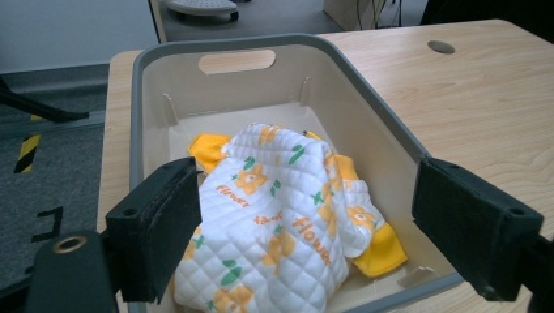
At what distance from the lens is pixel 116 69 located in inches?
15.26

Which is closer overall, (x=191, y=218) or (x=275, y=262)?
(x=191, y=218)

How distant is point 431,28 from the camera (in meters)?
0.56

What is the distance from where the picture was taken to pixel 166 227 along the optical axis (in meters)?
0.07

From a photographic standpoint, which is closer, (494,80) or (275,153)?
(275,153)

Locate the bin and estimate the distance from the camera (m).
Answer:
(140,72), 0.242 m

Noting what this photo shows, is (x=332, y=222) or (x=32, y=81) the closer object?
(x=332, y=222)

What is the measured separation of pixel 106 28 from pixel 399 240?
4.537 feet

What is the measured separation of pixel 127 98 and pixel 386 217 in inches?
12.69

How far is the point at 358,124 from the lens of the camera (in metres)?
0.27

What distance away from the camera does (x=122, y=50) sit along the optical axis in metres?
1.25

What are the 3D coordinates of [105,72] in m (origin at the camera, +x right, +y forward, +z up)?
(-0.781, 1.278, 0.384)

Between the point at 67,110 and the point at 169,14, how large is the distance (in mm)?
577

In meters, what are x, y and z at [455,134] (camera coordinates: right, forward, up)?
(0.222, 0.351, 0.027)

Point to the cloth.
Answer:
(281, 221)

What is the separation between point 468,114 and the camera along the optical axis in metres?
0.38

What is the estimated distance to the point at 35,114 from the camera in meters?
1.04

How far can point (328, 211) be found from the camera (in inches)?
6.32

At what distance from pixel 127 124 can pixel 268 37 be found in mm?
184
